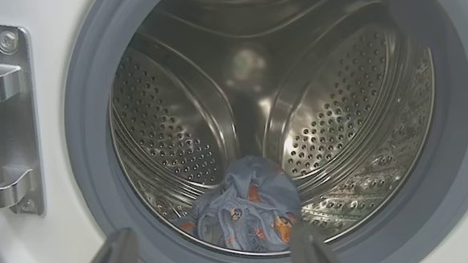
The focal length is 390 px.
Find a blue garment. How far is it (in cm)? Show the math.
Pixel: (241, 217)
Edge pixels: (218, 187), (283, 250)
Size in pixels = sqrt((283 - 218)^2 + (250 - 187)^2) = 91 px
Physical size ≈ 10.5 cm
Depth = focal length * physical size / size in pixels = 390 * 10.5 / 91 = 45.0 cm
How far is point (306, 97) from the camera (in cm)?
58.8
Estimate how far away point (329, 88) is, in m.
0.58
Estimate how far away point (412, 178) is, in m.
0.35
